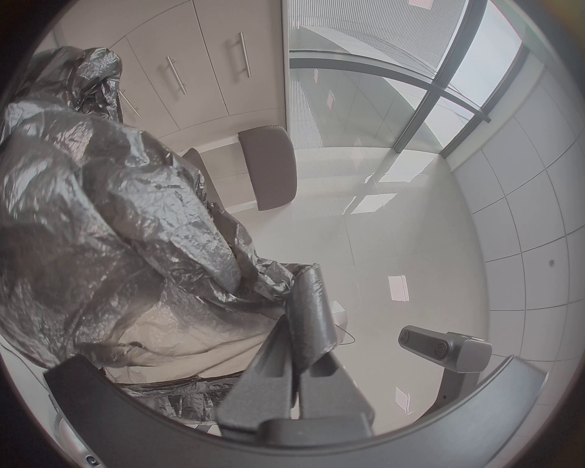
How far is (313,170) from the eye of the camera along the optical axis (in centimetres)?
135.9

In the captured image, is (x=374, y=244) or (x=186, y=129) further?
(x=374, y=244)

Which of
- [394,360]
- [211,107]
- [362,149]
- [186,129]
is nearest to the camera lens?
[211,107]

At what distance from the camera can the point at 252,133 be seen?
49.2cm

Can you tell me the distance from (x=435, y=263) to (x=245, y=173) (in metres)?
1.686

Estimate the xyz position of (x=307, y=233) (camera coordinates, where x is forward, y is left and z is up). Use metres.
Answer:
(1.192, -0.110, 0.011)

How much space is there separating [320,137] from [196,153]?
1171 millimetres

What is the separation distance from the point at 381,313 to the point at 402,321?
21.7cm

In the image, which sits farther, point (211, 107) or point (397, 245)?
point (397, 245)

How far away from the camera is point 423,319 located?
96.9 centimetres

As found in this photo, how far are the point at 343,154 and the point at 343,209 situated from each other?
0.624 metres

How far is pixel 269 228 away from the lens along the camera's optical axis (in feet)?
3.978

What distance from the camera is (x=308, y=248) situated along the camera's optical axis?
115.8 cm

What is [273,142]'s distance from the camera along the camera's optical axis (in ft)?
1.752

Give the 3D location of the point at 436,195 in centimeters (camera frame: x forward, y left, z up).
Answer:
(129.3, -153.6, 41.9)

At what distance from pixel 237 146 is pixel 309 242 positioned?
794 mm

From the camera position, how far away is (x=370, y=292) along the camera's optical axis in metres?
1.052

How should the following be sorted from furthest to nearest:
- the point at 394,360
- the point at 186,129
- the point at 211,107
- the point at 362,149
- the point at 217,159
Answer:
the point at 362,149 > the point at 394,360 > the point at 217,159 > the point at 186,129 > the point at 211,107

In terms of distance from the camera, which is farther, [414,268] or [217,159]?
[414,268]

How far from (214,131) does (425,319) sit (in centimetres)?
188.6

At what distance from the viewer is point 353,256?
3.714 ft

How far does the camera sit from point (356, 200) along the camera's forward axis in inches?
49.89

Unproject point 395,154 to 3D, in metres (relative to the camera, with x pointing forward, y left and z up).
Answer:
(1.427, -1.123, 0.873)
